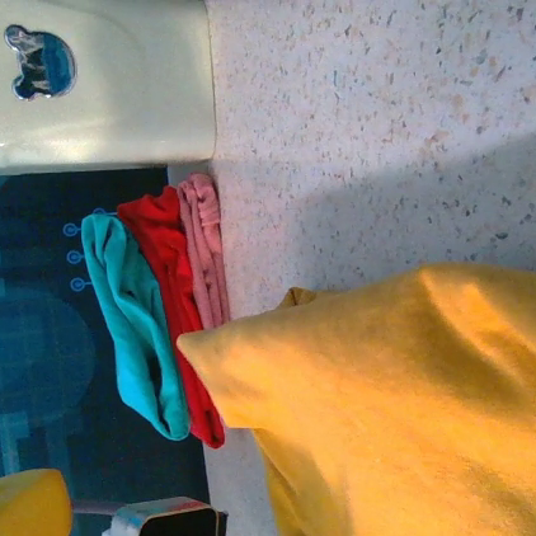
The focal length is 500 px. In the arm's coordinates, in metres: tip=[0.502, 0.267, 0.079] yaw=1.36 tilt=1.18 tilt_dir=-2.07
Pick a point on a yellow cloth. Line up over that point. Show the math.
Yellow cloth: at (445, 419)
Going straight down, the gripper lands at: (481, 453)
Gap right in the image ≈ -0.007 m
Gap up in the image ≈ 0.006 m
Image right, in the arm's axes = (cos(yaw), sin(yaw)) = (cos(1.36), sin(1.36)) = (0.209, 0.978)
Image up, in the arm's axes = (-sin(yaw), cos(yaw)) = (-0.978, 0.209)
Move = gap right × image right + gap up × image up = -0.007 × (0.209, 0.978) + 0.006 × (-0.978, 0.209) = (-0.007, -0.006) m
New position = tip + move = (0.502, 0.267) + (-0.007, -0.006) = (0.495, 0.261) m
Length of the move = √((-0.007)² + (-0.006)²) = 0.009 m
Lined up before moving (within 0.02 m)? 0.009 < 0.02, so yes
